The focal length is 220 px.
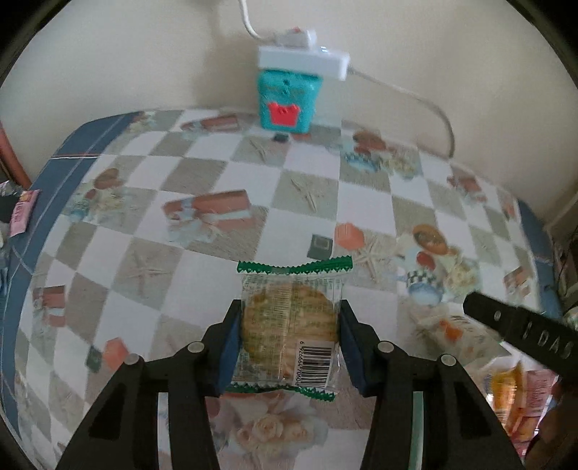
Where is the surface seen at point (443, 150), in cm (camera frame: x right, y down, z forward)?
(28.6, -17.9, 30.6)

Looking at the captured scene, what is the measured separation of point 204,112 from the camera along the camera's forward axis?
0.997ft

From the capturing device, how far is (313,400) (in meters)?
0.138

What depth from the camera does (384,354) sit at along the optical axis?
0.067 meters

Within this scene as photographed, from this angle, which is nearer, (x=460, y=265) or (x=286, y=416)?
(x=286, y=416)

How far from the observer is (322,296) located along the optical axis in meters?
0.103

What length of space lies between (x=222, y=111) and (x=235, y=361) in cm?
36.3

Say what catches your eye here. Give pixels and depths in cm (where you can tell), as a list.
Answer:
- clear cracker packet (289,325)
- teal box (287,99): 23.2 cm
- white power strip (303,58): 19.0 cm

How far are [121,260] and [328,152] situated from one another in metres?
0.274

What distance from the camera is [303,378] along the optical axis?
94 mm

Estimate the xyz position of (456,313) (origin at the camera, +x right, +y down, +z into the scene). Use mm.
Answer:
(175, 67, 175)

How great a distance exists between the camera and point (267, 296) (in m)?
0.105

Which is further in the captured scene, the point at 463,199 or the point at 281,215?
the point at 463,199

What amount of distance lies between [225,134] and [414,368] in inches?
12.74

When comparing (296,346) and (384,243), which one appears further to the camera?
(384,243)

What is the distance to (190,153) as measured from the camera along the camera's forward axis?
0.252 m

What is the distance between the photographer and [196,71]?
0.260 metres

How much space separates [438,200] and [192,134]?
0.361 m
